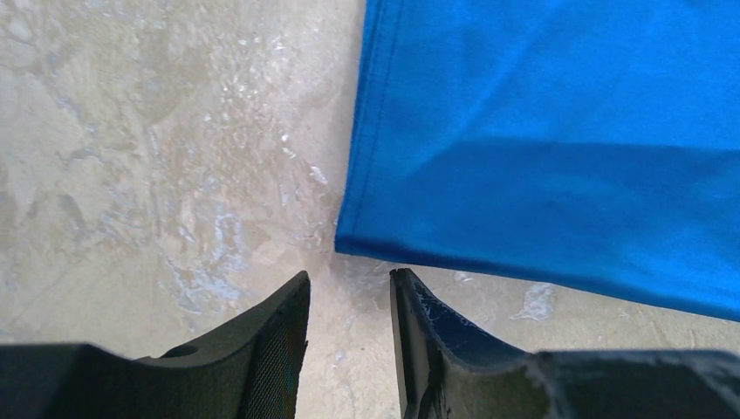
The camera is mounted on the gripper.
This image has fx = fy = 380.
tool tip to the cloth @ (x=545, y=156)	8 centimeters
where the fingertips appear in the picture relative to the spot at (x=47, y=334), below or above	above
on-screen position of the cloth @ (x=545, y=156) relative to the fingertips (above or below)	above
